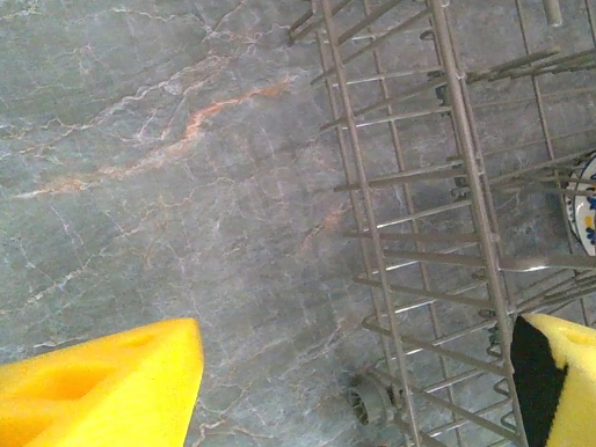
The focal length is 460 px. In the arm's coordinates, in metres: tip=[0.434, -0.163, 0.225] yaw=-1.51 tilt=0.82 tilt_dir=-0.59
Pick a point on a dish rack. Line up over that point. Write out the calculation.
Dish rack: pixel (464, 233)
Where the gripper would land: (168, 282)
Gap right in the picture ≈ 0.235 m
Gap up in the picture ≈ 0.030 m
Picture right, in the arm's axes = (cos(yaw), sin(yaw)) = (cos(-1.51), sin(-1.51)) = (0.061, -0.998)
Picture up, in the arm's axes = (-sin(yaw), cos(yaw)) = (0.998, 0.061)
Move = gap right * picture right + gap up * picture up = 0.235 * (0.061, -0.998) + 0.030 * (0.998, 0.061) = (0.044, -0.233) m
Goal = tip + move = (0.434, -0.163) + (0.044, -0.233) = (0.478, -0.396) m
Length of the move = sqrt(0.044^2 + (-0.233)^2) = 0.237 m
Lined up before moving (within 0.02 m)? 0.237 >= 0.02, so no
